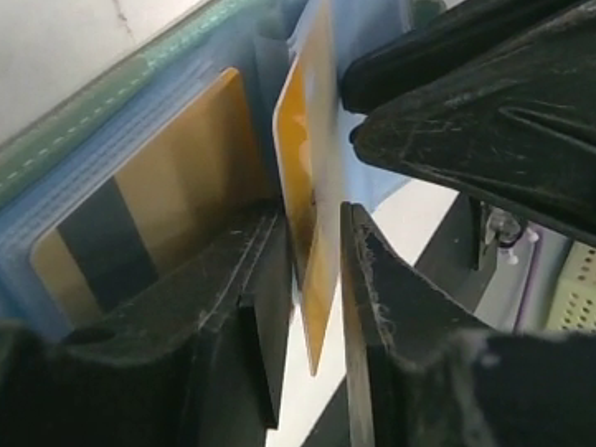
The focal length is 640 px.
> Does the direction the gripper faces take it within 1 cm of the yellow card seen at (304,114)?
No
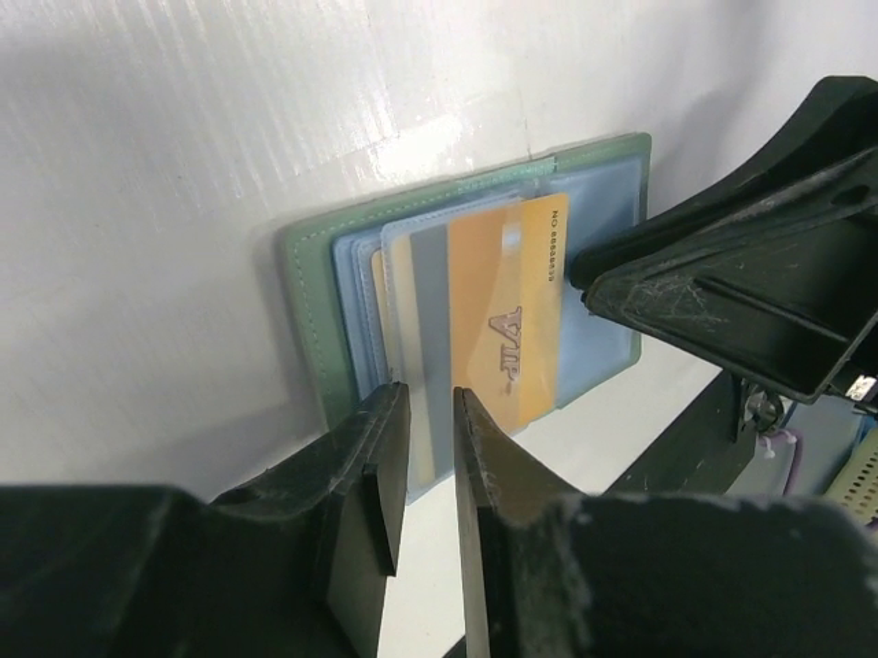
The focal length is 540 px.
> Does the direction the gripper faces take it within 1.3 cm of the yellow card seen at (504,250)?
No
